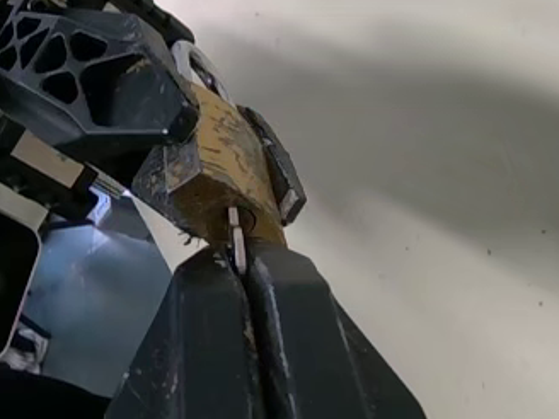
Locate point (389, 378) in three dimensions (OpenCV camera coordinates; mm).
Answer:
(11, 17, 69)

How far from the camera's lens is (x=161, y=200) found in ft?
0.338

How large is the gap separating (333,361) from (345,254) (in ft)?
0.527

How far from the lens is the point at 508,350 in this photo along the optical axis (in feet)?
0.571

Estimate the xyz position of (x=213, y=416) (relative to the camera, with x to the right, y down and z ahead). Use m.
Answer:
(-0.006, 0.019, 0.061)

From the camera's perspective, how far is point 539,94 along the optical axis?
183mm

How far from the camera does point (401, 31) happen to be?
229 millimetres

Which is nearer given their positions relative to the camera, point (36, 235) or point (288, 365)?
point (288, 365)

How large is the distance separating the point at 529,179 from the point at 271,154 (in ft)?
0.276

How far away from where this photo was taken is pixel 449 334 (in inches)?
7.42

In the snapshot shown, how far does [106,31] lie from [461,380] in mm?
127

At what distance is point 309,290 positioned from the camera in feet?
0.242

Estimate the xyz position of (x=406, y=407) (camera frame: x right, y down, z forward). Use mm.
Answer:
(12, 19, 67)

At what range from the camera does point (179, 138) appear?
10.1cm

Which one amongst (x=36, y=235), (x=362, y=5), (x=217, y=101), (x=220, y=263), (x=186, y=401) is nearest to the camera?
(x=186, y=401)

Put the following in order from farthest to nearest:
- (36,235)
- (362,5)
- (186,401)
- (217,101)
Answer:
1. (362,5)
2. (36,235)
3. (217,101)
4. (186,401)

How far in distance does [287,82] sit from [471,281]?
12.3 centimetres

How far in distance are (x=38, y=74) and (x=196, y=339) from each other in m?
0.073

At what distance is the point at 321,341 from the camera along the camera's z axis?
6.8cm

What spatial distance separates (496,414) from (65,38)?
0.438ft

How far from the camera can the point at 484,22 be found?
20.2 centimetres

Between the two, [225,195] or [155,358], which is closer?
[155,358]

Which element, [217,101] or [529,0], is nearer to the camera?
[217,101]
